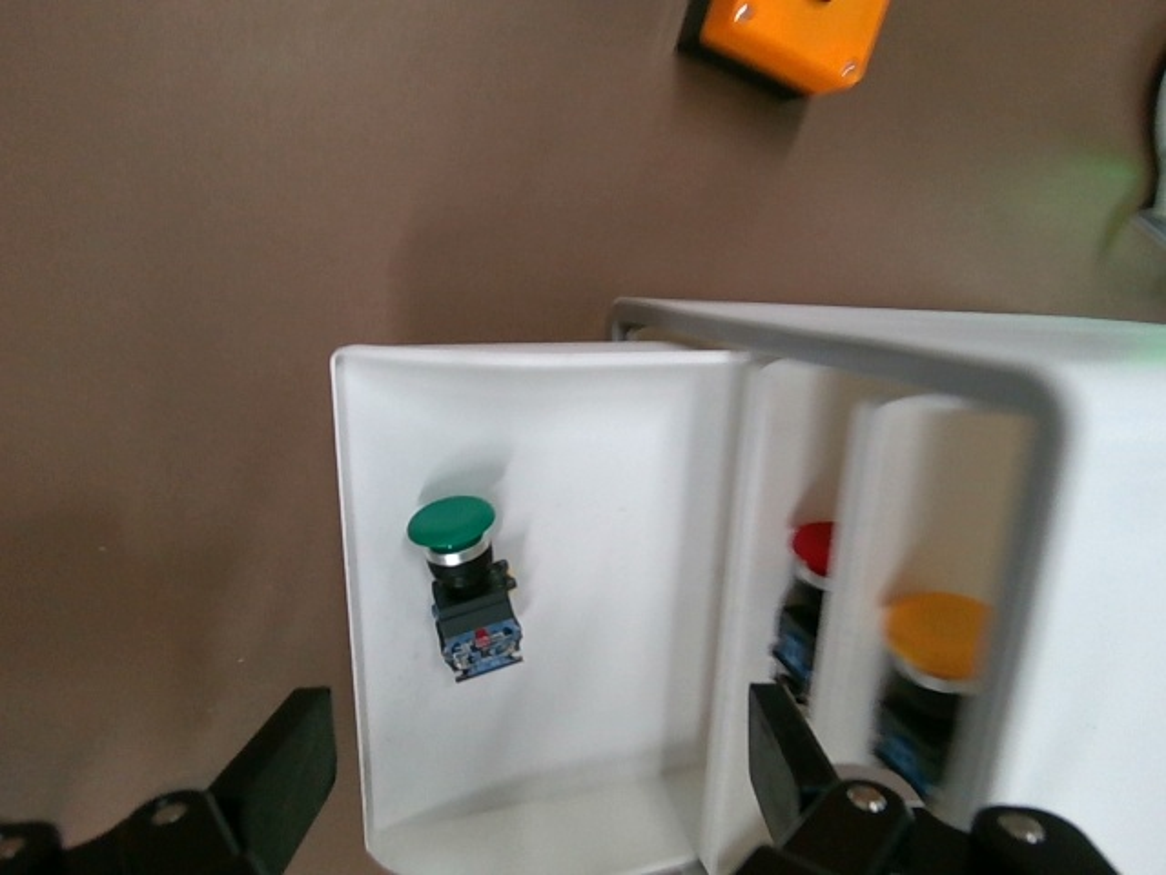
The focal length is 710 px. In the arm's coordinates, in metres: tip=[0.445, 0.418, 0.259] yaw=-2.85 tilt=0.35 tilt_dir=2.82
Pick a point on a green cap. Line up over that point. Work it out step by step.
Green cap: at (450, 524)
Spot straight below the gripper: (453, 464)
Gap right in the image ~ -0.005 m
Gap up in the image ~ -0.020 m
Image right, in the arm's axes = (cos(yaw), sin(yaw)) = (cos(-2.85), sin(-2.85)) = (-0.958, -0.287)
Image up, in the arm's axes = (-sin(yaw), cos(yaw)) = (0.287, -0.958)
Move = gap right * image right + gap up * image up = -0.005 * (-0.958, -0.287) + (-0.020) * (0.287, -0.958) = (-0.001, 0.021) m
Goal = tip + move = (0.445, 0.418) + (-0.001, 0.021) = (0.444, 0.439) m
Length of the move = sqrt((-0.001)**2 + 0.021**2) = 0.021 m
Lined up before the move (within 0.02 m)? 0.021 >= 0.02, so no
